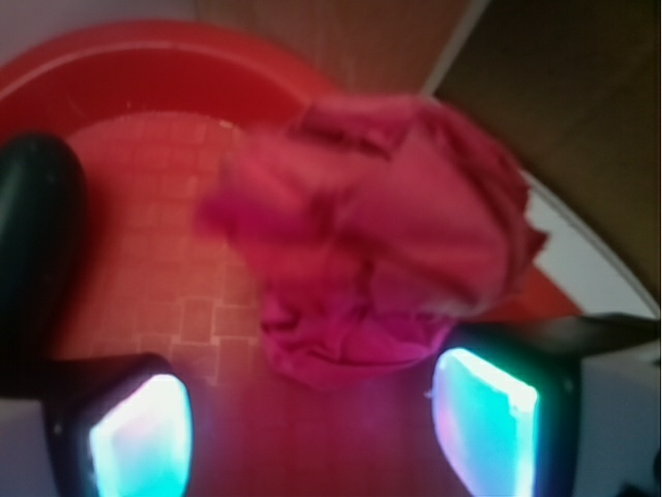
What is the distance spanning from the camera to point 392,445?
0.074 metres

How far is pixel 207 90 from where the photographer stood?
91mm

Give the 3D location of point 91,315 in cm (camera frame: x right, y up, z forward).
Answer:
(-5.0, -1.4, 7.3)

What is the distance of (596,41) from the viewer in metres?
0.071

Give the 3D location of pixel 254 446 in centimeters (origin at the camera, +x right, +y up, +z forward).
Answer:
(-1.3, -4.1, 7.0)

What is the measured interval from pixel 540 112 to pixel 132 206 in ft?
0.372

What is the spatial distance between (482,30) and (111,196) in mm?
108

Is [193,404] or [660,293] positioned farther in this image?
[660,293]

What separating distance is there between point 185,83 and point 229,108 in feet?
0.044

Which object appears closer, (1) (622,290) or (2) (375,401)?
(2) (375,401)

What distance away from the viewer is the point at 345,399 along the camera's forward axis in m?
0.076

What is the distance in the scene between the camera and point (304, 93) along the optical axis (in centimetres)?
8.3

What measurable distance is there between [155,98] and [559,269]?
4.95 inches

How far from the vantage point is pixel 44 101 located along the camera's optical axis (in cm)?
7.9

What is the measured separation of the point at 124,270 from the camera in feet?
0.255

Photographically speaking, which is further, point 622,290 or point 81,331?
point 622,290

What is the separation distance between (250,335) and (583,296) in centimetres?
9.6

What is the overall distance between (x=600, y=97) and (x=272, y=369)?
105mm

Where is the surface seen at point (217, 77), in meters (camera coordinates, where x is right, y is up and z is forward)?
(-0.026, 0.047, 0.089)

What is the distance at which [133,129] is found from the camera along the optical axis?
90 mm

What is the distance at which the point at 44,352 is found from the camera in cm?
7.0
